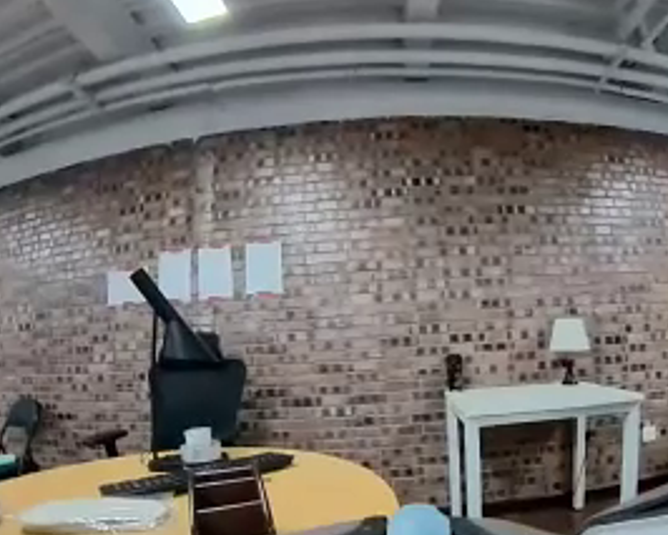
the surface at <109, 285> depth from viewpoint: 2.36 m
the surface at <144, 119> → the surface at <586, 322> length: 3.16 m
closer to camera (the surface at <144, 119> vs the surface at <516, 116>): the surface at <516, 116>
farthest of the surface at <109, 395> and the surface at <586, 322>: the surface at <109, 395>
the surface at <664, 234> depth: 1.93 m
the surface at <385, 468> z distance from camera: 1.89 m
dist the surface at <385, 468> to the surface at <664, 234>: 2.35 m
